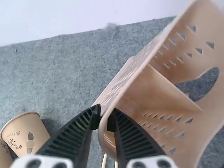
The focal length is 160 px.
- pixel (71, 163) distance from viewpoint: 7.3 cm.
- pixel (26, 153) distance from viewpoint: 26.0 cm.
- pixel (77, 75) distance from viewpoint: 35.6 cm.
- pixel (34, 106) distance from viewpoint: 36.5 cm.
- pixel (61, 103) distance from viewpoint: 34.5 cm.
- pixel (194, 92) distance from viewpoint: 26.3 cm.
